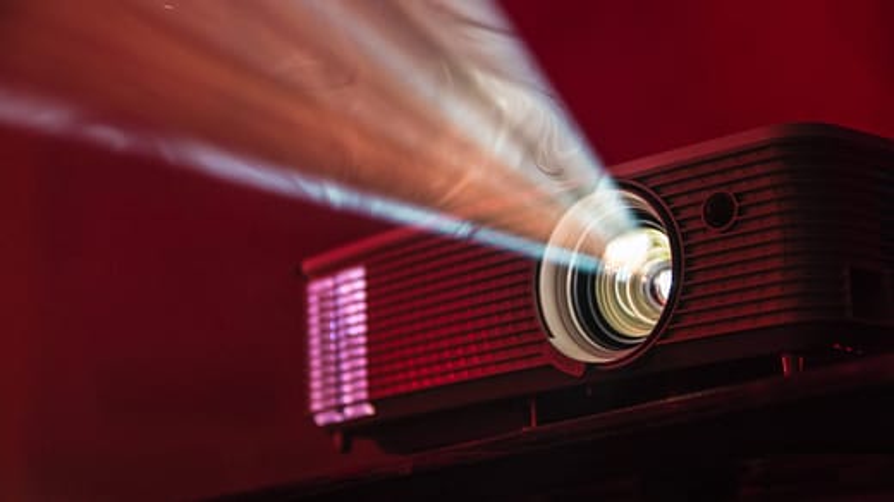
The maximum extent of the lens glass near [633, 282] is roughly 5.1 cm.
The estimated length of the air intake vent near [337, 346] is 7.5 cm.
The width of the projector lens near [607, 277] is 7.8 cm.
